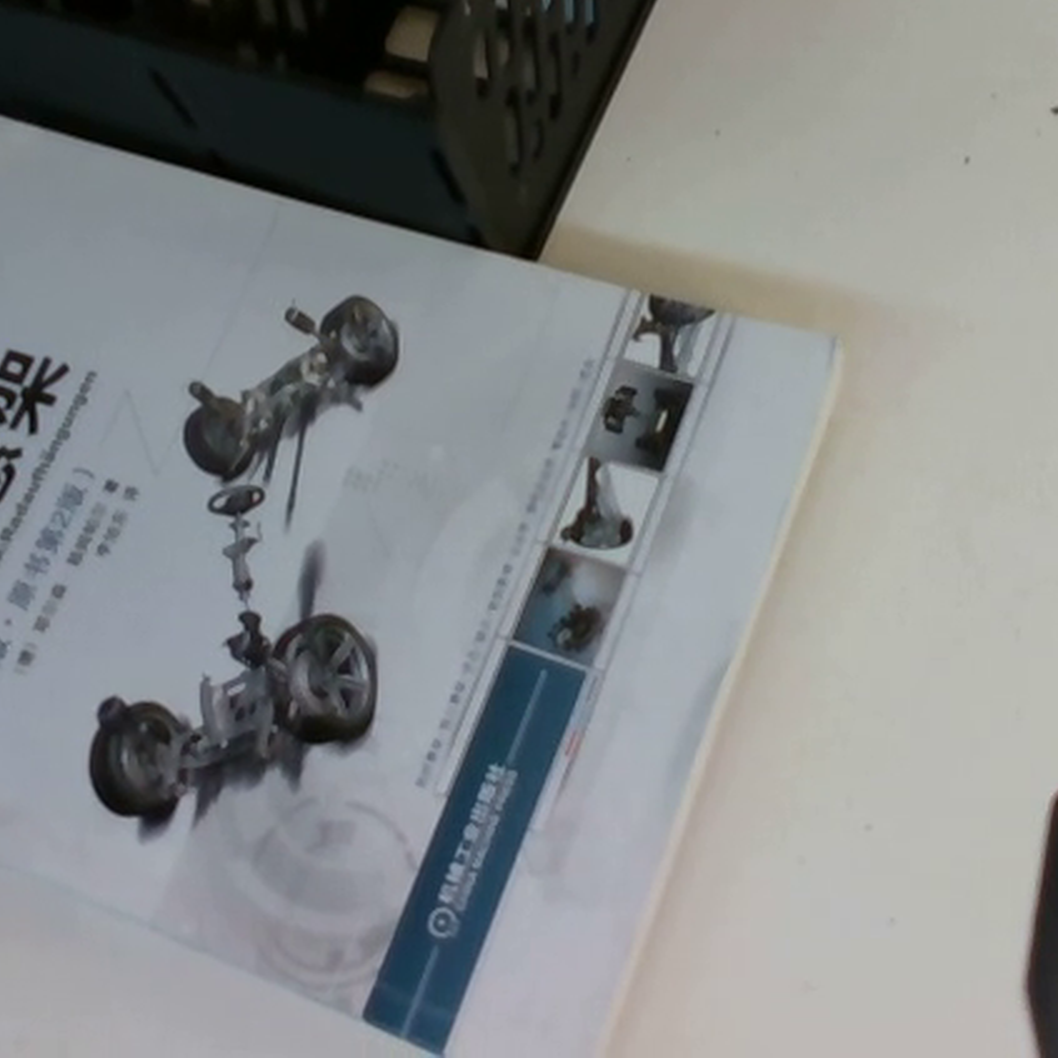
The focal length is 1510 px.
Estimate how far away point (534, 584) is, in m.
0.377
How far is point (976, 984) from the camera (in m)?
0.357
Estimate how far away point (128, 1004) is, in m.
0.394
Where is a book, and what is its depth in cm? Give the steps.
Location: (263, 569)
Endpoints: (135, 918), (381, 225)
Size in pixels = sqrt((381 - 135)^2 + (918 - 225)^2) = 735 px
Actual size: about 19.5 cm
Depth = focal length * actual size / size in pixels = 1510 * 19.5 / 735 = 40.1 cm
